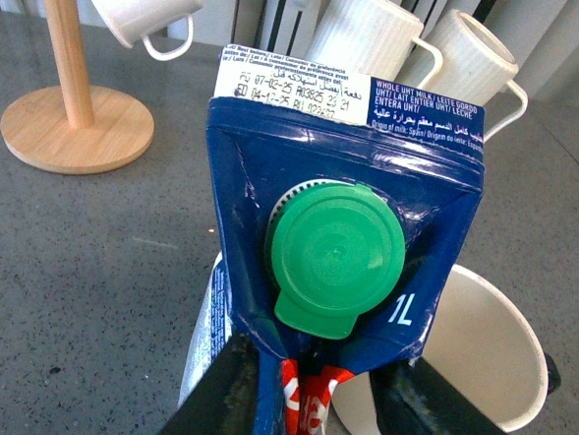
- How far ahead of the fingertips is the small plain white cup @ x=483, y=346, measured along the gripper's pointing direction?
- ~3.5 inches
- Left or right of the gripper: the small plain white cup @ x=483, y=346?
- right
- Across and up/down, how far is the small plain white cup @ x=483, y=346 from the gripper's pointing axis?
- 4.6 inches to the right; 3.9 inches down
